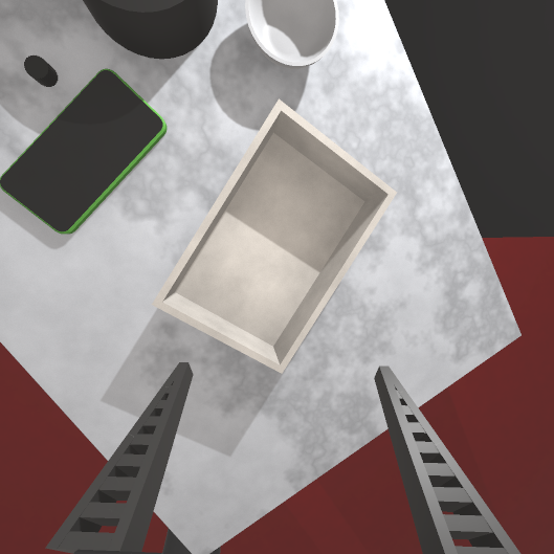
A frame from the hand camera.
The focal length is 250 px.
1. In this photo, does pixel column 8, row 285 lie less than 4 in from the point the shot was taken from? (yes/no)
No
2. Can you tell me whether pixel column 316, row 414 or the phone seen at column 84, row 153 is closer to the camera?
The phone seen at column 84, row 153
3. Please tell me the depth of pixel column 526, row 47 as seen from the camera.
385 mm
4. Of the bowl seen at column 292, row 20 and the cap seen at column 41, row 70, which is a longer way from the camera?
The bowl
